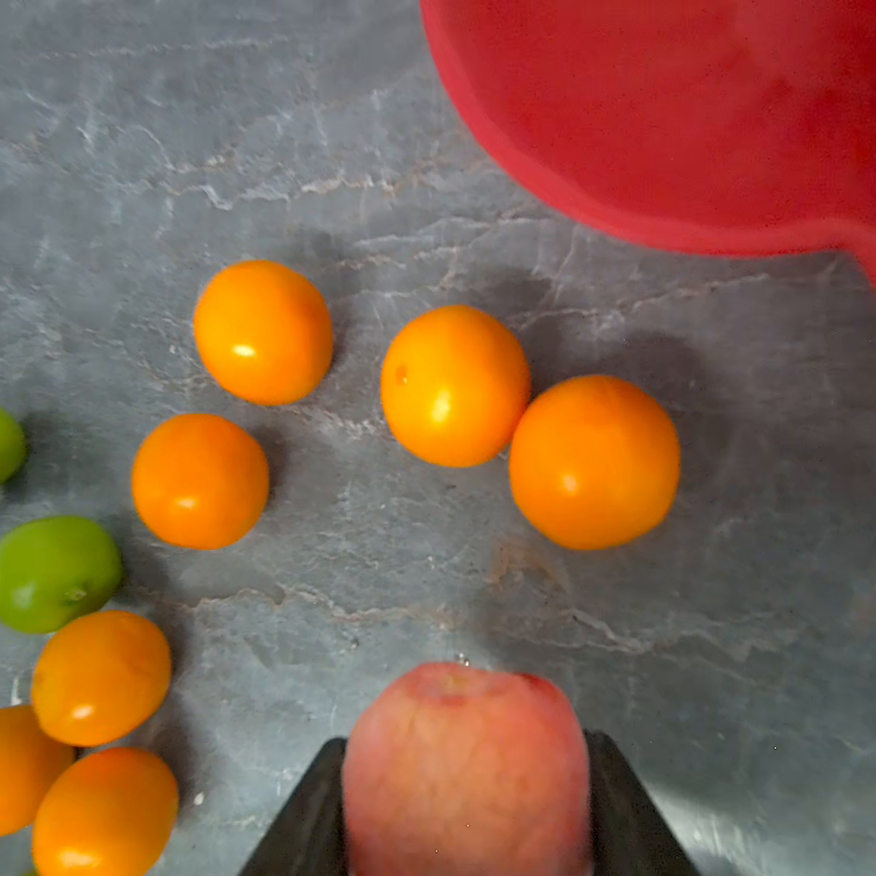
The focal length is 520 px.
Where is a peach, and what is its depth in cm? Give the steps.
Location: (468, 763)
Opposite edges: (343, 798), (588, 798)
Size in pixels = 588 − 343 = 245 px
Physical size ≈ 3.5 cm
Distance = focal length × physical size / size in pixels = 520 × 3.5 / 245 = 7.4 cm
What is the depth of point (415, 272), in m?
0.137
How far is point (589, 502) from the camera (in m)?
0.096
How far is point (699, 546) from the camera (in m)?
0.115
